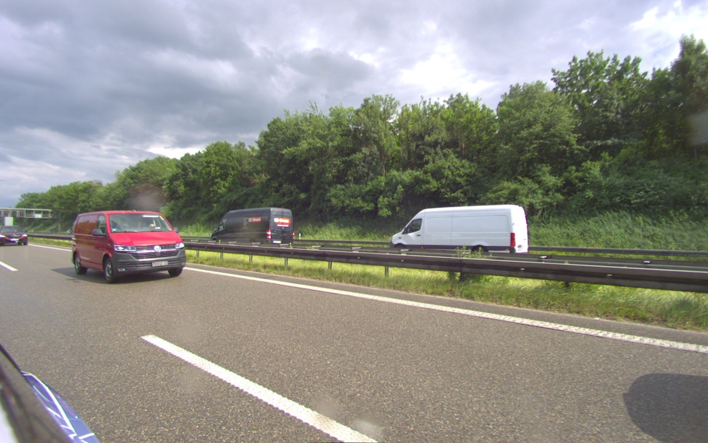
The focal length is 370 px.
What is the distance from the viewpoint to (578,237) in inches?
561

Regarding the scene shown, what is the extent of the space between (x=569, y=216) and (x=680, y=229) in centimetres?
1613

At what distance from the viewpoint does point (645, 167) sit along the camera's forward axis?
30.1 m

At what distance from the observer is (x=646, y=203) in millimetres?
26564

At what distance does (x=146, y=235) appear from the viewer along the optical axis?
1123 centimetres

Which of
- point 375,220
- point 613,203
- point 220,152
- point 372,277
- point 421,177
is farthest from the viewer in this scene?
point 220,152

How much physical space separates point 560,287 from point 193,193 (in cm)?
8088

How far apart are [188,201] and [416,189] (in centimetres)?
5559

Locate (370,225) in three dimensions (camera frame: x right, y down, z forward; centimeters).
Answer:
(255, 55, 4257)

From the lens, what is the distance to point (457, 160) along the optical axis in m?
38.9

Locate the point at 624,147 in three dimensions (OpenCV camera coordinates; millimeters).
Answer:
(23866, -6138, 31822)

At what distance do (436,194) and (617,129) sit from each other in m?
16.6

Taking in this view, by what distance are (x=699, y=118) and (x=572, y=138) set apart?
9153mm

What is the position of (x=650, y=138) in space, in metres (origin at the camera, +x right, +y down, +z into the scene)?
(29.36, -7.70, 35.80)

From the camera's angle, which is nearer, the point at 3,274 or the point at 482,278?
the point at 482,278

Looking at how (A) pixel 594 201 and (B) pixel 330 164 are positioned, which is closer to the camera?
(A) pixel 594 201

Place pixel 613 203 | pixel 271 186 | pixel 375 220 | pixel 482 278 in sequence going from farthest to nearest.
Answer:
pixel 271 186 → pixel 375 220 → pixel 613 203 → pixel 482 278

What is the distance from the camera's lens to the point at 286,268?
11.4 m

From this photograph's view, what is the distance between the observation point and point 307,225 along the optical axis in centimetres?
1878

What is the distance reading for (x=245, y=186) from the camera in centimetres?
7008

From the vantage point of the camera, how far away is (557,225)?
1476cm

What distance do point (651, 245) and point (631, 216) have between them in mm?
3490

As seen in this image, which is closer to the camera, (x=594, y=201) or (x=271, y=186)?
(x=594, y=201)
